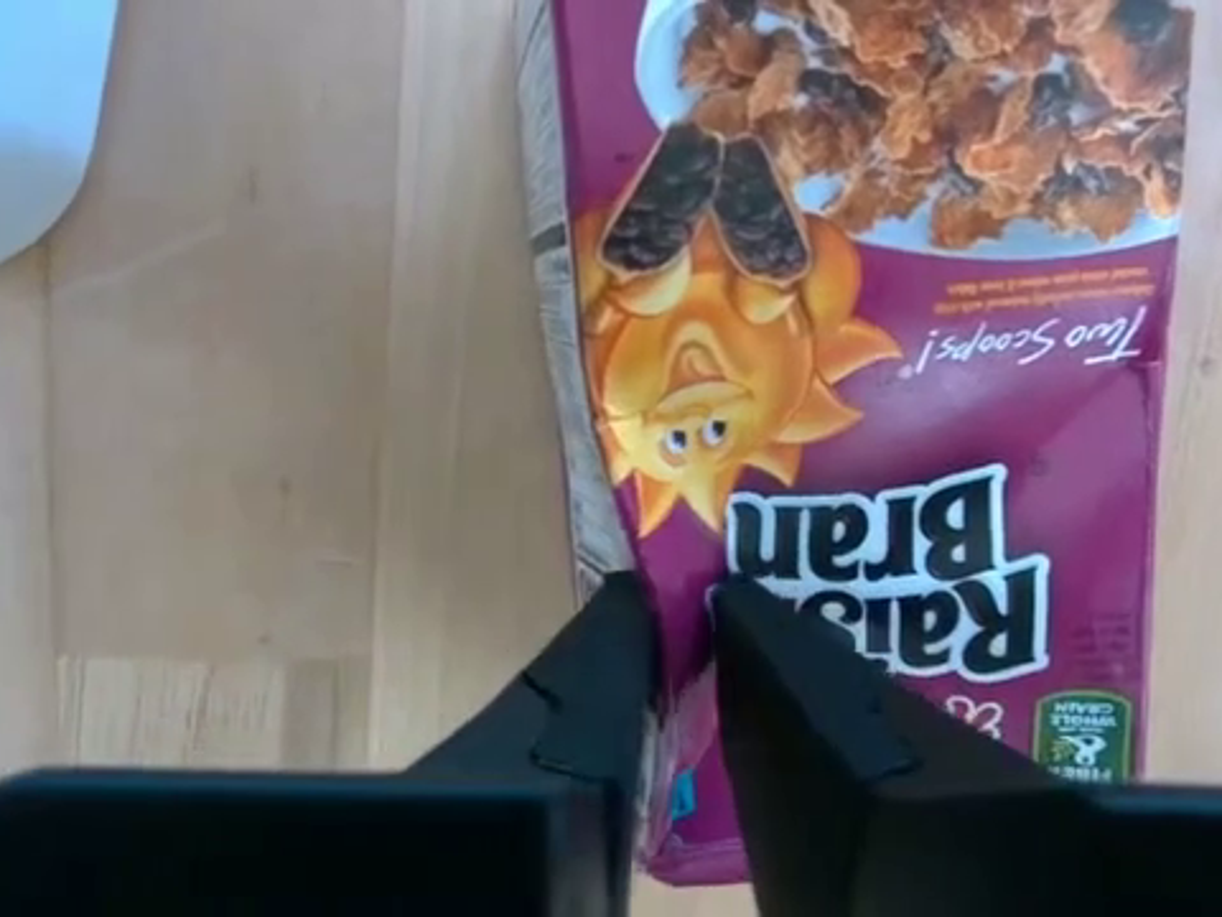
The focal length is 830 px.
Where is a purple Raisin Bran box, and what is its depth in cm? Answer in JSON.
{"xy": [871, 383], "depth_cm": 9.5}
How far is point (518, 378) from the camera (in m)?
0.129
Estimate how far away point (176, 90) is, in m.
0.114
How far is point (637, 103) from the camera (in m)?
0.090
